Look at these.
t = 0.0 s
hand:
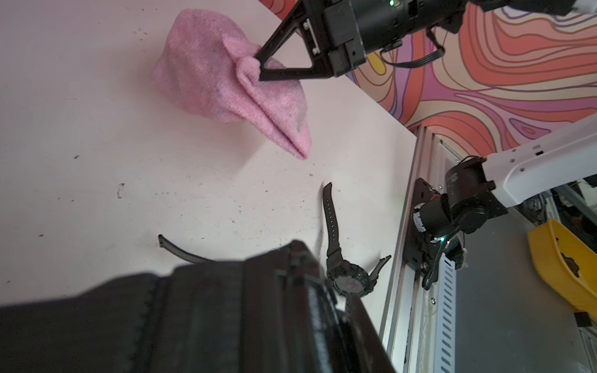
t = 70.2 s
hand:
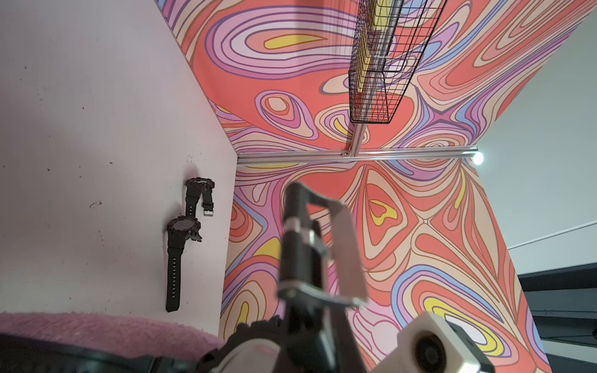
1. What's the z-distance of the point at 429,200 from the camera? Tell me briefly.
876 mm from the camera.
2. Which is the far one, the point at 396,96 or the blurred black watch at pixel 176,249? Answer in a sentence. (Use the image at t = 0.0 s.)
The point at 396,96 is more distant.
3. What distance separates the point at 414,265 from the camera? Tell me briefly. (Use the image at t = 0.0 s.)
394 mm or so.
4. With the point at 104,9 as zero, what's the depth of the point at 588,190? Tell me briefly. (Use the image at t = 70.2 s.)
1046 mm farther.
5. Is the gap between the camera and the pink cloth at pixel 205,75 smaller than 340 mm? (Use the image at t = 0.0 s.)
yes
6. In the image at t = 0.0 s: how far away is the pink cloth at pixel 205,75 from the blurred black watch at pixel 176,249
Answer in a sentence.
I'd say 167 mm.
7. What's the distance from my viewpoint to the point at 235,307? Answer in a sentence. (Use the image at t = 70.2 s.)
It's roughly 792 mm from the lens.
